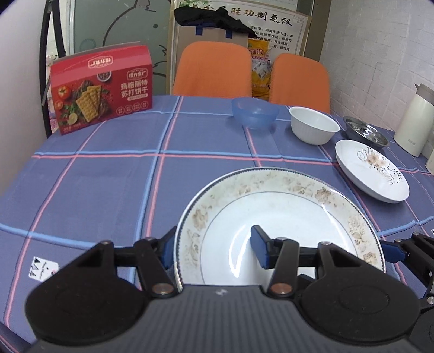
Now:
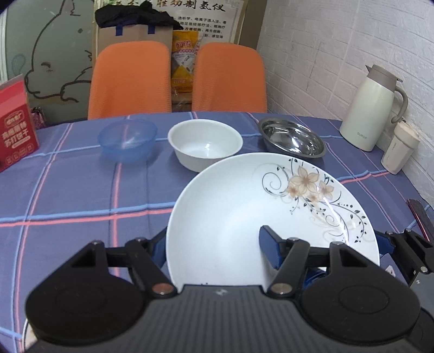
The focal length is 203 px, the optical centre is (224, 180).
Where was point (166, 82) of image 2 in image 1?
[248, 82]
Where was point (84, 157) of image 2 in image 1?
[210, 119]
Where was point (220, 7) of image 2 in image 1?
[288, 21]
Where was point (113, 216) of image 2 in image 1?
[256, 158]
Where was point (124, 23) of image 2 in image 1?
[204, 25]
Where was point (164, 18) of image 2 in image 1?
[240, 25]
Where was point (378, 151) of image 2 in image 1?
[423, 158]
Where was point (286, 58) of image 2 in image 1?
[346, 74]
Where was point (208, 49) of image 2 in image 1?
[284, 58]
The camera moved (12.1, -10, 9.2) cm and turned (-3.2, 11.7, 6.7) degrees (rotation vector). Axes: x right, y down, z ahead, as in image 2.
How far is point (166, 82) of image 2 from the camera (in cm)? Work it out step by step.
In image 1: (248, 82)
Lens distortion: too large to triangulate
Estimated depth ≈ 72.2 cm
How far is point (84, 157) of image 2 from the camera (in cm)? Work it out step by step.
In image 1: (210, 119)
Lens distortion: too large to triangulate
Estimated depth ≈ 29.2 cm
